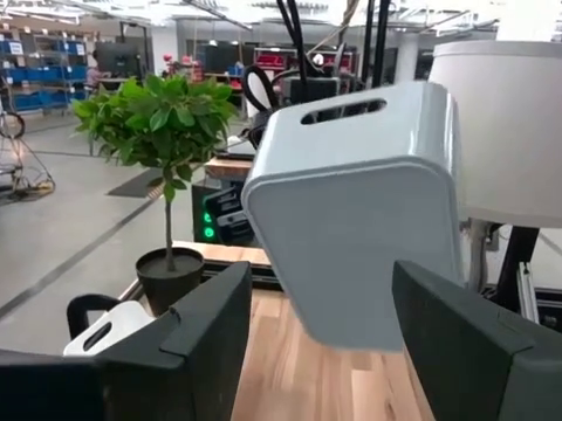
### What is the depth value of the spot at pixel (59, 218)?
About 343.4 cm.

### Based on this photo, what's the distance between the spot at pixel (42, 278) and the spot at pixel (505, 292)?
About 267.2 cm.

### Tell me the distance from the viewpoint to the spot at pixel (264, 367).
About 59.7 cm.

